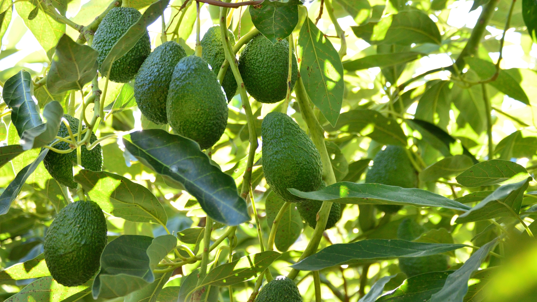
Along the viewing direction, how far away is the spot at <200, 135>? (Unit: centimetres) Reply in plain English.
The spot at <200, 135> appears at a camera distance of 60.1 centimeters.
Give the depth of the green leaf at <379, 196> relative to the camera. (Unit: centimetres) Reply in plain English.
The green leaf at <379, 196> sits 60.5 centimeters from the camera.
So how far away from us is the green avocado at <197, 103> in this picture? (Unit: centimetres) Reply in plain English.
Seen from the camera, the green avocado at <197, 103> lies at a depth of 59.5 centimeters.
